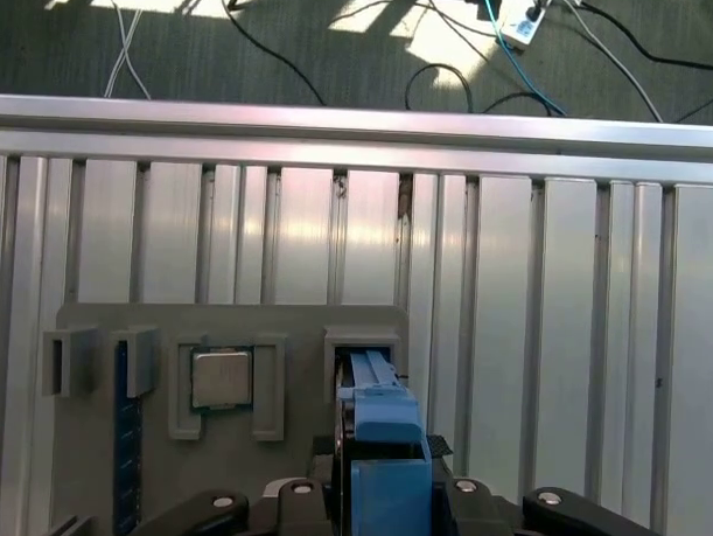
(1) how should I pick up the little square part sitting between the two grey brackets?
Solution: Grip it gently by its opposite edges and lift it straight up so it doesn't catch on the brackets.
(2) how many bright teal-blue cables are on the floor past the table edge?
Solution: There is one.
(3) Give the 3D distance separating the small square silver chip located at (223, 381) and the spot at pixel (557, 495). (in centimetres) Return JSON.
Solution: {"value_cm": 19.1}
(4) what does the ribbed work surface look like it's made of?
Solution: Bare metal, probably aluminium
